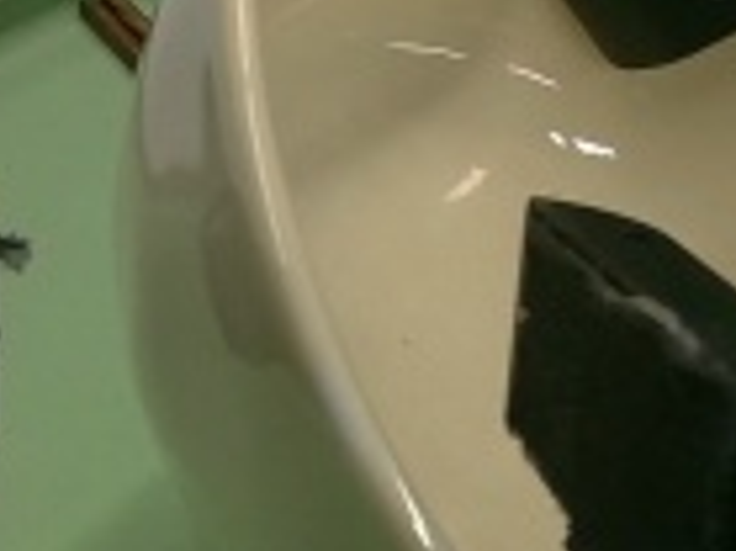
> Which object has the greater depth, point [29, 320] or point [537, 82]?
Point [29, 320]
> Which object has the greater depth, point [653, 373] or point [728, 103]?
Point [728, 103]
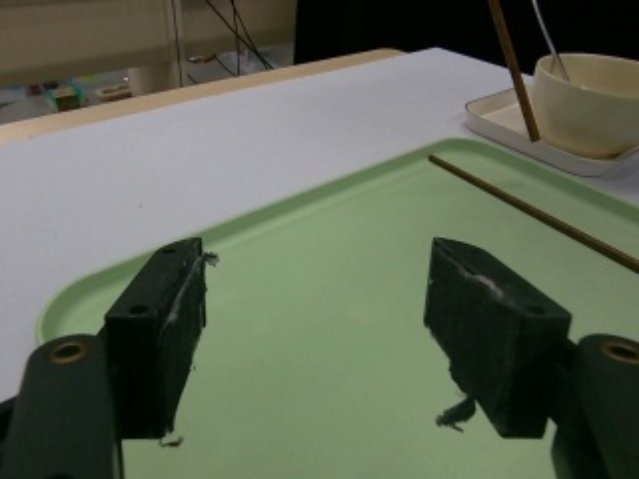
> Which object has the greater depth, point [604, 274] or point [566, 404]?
Point [604, 274]
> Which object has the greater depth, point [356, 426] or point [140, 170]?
Point [140, 170]
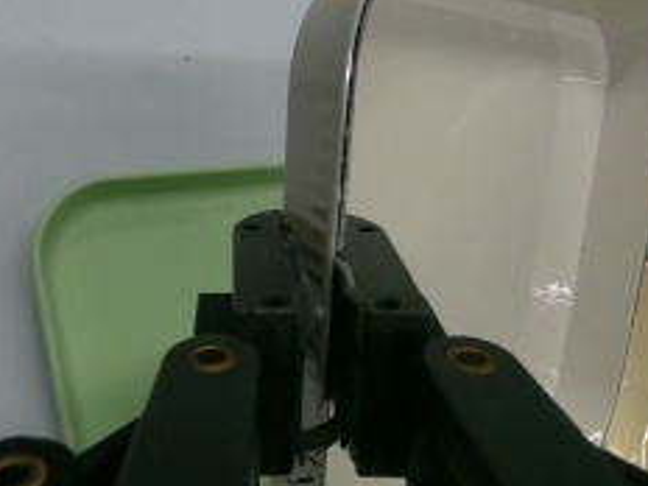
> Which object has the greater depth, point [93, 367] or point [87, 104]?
Point [87, 104]
